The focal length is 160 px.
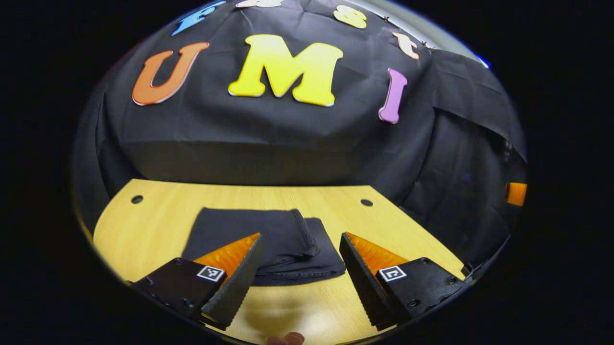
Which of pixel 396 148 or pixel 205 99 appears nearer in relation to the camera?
pixel 205 99

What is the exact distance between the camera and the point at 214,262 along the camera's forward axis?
0.08 metres

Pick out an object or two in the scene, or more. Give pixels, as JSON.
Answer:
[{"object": "light wooden table", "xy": [158, 215]}, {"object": "dark jeans", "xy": [268, 242]}]

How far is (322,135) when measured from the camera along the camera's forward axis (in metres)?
0.53

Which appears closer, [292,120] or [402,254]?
[402,254]

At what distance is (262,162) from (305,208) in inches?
9.07

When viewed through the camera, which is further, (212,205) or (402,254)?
(212,205)

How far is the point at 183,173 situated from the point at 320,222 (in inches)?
19.96

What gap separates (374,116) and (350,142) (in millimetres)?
170

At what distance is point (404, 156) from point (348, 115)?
43.3 cm

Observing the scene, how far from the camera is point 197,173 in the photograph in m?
0.45

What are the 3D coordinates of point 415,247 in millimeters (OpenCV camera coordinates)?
(329, 246, 327)

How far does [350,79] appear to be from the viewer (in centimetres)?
46.0

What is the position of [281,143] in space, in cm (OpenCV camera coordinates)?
(-8.2, -12.0, 49.9)

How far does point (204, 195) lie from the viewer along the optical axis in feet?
1.38

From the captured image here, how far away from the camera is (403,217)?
480mm

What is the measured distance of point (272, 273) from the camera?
0.716 feet

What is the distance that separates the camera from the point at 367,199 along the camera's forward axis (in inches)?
23.24
